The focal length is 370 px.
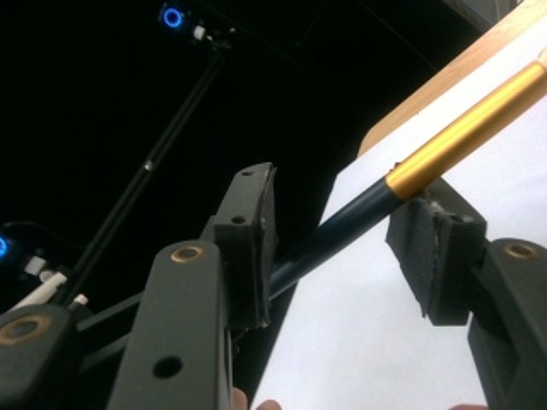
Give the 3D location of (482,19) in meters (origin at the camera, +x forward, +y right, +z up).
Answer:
(1.374, 0.819, 0.726)

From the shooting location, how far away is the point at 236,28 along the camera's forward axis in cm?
132.5

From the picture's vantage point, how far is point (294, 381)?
15.84 inches

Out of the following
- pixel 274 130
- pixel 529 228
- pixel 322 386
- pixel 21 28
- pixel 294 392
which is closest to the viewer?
pixel 529 228

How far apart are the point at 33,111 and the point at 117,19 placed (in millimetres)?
398

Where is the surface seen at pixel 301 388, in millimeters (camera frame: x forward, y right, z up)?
(380, 30, -189)

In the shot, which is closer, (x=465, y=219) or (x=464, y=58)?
(x=465, y=219)

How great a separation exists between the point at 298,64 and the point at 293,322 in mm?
1132

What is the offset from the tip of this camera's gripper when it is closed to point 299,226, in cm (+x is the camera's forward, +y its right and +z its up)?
(126.3, 8.2, -7.3)

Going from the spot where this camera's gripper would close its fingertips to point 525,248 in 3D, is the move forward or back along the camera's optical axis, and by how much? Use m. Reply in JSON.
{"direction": "back", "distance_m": 0.041}

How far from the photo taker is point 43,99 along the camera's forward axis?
111.9 centimetres

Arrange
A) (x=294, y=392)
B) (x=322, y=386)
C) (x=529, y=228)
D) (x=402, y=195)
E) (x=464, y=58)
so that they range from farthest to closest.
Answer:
(x=464, y=58)
(x=294, y=392)
(x=322, y=386)
(x=529, y=228)
(x=402, y=195)

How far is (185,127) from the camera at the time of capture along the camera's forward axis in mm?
1265

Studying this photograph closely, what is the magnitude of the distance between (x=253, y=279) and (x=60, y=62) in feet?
4.311

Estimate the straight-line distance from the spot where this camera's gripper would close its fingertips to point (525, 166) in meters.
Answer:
0.204

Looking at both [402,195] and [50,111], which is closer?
[402,195]

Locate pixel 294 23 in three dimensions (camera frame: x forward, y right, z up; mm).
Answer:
(1336, 80, 658)

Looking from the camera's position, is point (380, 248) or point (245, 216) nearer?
point (245, 216)

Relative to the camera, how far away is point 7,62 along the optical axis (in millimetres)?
1097

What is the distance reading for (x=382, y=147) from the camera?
495 millimetres

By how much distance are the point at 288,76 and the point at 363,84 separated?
0.976ft

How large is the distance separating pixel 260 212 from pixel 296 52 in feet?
4.690

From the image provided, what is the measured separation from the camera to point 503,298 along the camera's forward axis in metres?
0.061

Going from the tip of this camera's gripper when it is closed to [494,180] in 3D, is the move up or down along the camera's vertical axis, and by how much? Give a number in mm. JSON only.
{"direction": "up", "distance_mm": 25}

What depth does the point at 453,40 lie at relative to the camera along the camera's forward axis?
132.8 cm

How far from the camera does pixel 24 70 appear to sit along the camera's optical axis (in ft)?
3.646

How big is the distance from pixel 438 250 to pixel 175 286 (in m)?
0.054
